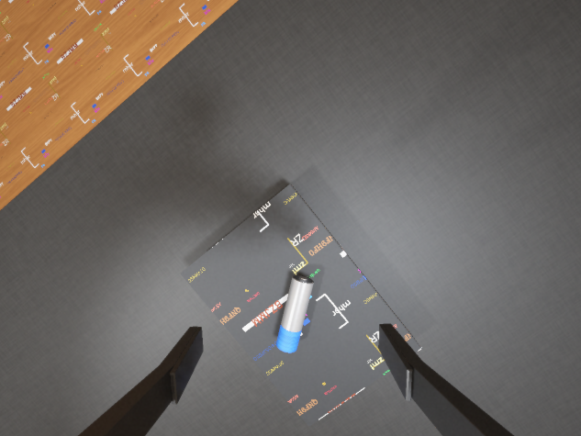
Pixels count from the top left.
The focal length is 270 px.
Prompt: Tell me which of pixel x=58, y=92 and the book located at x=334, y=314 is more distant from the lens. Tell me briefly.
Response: I think pixel x=58, y=92.

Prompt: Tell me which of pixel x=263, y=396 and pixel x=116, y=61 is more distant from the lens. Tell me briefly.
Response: I think pixel x=116, y=61.

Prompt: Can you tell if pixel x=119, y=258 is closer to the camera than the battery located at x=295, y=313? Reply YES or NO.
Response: NO

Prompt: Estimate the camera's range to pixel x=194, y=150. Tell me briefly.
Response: The depth is 291 millimetres.

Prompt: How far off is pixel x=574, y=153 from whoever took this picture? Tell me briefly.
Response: Maybe 275 millimetres.

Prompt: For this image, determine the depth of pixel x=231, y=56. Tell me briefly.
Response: Maybe 280 millimetres.

